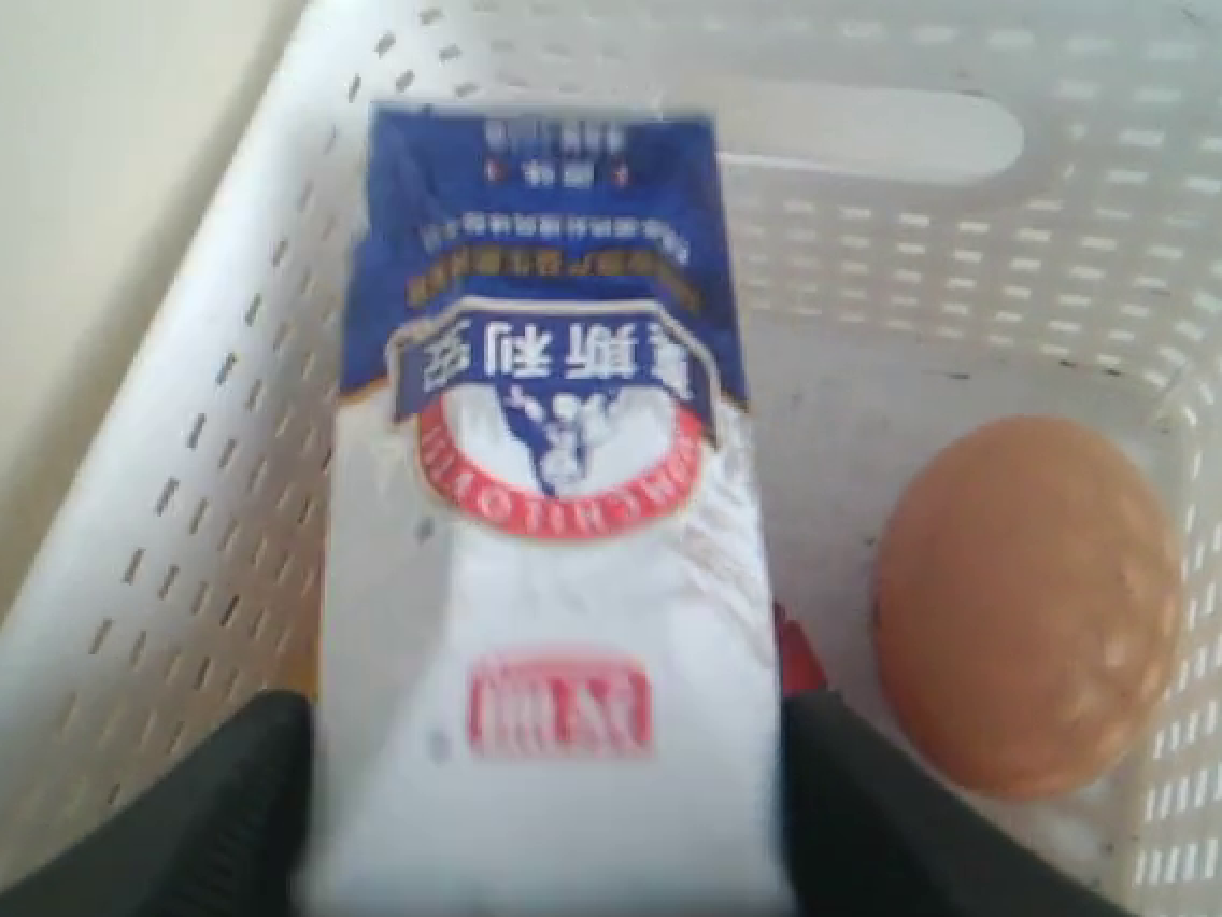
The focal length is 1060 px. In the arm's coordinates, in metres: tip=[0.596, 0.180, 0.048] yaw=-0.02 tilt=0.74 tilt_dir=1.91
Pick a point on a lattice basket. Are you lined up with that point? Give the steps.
Lattice basket: pixel (177, 560)
Where the gripper would land if lowered straight down: (551, 773)
Gap right in the picture ≈ -0.056 m
Gap up in the picture ≈ 0.029 m
Picture right, in the arm's axes = (cos(yaw), sin(yaw)) = (cos(-0.02), sin(-0.02)) = (1.000, -0.020)
Picture up, in the arm's axes = (-sin(yaw), cos(yaw)) = (0.020, 1.000)
Move = gap right × picture right + gap up × picture up = -0.056 × (1.000, -0.020) + 0.029 × (0.020, 1.000) = (-0.055, 0.030) m
Goal = tip + move = (0.596, 0.180) + (-0.055, 0.030) = (0.541, 0.210) m
Length of the move = √((-0.055)² + 0.030²) = 0.063 m
Lined up (within 0.02 m)? 0.063 ≥ 0.02, so no
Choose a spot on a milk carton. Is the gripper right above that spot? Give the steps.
Milk carton: pixel (543, 496)
Where the gripper would land if lowered straight down: (551, 773)
Gap right in the picture ≈ 0.005 m
Gap up in the picture ≈ 0.025 m
Picture right, in the arm's axes = (cos(yaw), sin(yaw)) = (cos(-0.02), sin(-0.02)) = (1.000, -0.020)
Picture up, in the arm's axes = (-sin(yaw), cos(yaw)) = (0.020, 1.000)
Move = gap right × picture right + gap up × picture up = 0.005 × (1.000, -0.020) + 0.025 × (0.020, 1.000) = (0.005, 0.025) m
Goal = tip + move = (0.596, 0.180) + (0.005, 0.025) = (0.601, 0.205) m
Length of the move = √(0.005² + 0.025²) = 0.025 m
Lined up (within 0.02 m)? 0.025 ≥ 0.02, so no
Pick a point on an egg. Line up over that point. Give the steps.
Egg: pixel (1027, 603)
Where the gripper would land if lowered straight down: (551, 773)
Gap right in the picture ≈ 0.058 m
Gap up in the picture ≈ 0.024 m
Picture right, in the arm's axes = (cos(yaw), sin(yaw)) = (cos(-0.02), sin(-0.02)) = (1.000, -0.020)
Picture up, in the arm's axes = (-sin(yaw), cos(yaw)) = (0.020, 1.000)
Move = gap right × picture right + gap up × picture up = 0.058 × (1.000, -0.020) + 0.024 × (0.020, 1.000) = (0.058, 0.023) m
Goal = tip + move = (0.596, 0.180) + (0.058, 0.023) = (0.654, 0.203) m
Length of the move = √(0.058² + 0.023²) = 0.062 m
Lined up before moving (within 0.02 m)? 0.062 ≥ 0.02, so no
